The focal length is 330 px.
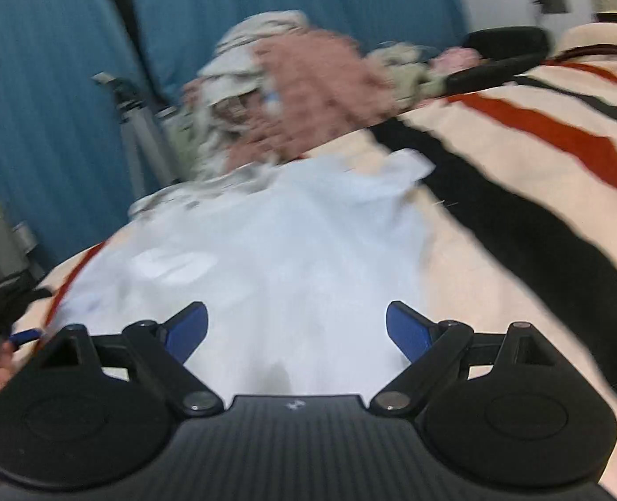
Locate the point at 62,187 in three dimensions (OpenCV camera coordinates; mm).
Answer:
(-1245, -300, 1304)

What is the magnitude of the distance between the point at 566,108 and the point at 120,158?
65.29 inches

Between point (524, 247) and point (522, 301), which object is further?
point (524, 247)

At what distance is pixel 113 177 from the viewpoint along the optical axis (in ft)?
4.49

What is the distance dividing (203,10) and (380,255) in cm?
146.9

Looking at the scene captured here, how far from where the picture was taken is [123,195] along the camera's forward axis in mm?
1416

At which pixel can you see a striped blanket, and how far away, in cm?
(513, 202), 30.8 cm

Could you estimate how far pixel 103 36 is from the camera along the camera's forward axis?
3.496ft

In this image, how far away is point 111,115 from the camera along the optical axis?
48.92 inches

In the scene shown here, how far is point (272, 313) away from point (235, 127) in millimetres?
916

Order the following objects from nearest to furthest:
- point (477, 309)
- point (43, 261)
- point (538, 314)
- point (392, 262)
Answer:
point (538, 314) → point (477, 309) → point (392, 262) → point (43, 261)

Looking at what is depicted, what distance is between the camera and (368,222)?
0.36 meters

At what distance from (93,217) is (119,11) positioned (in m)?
1.04

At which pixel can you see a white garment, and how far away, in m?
[283,255], 0.342 m

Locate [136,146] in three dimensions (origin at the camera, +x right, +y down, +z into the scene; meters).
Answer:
(-0.731, -0.434, 1.211)

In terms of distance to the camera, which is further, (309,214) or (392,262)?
(309,214)

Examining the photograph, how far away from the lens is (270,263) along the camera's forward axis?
335 mm

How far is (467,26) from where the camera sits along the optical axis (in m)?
1.39

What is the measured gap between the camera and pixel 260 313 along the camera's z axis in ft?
0.92
